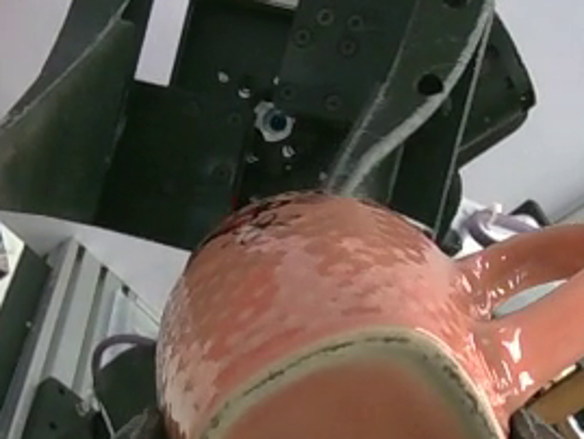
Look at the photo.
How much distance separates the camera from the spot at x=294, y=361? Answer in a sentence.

It's roughly 11.2 centimetres from the lens.

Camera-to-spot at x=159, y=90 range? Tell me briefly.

About 28.5 centimetres from the camera.

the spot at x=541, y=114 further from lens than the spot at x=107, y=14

Yes

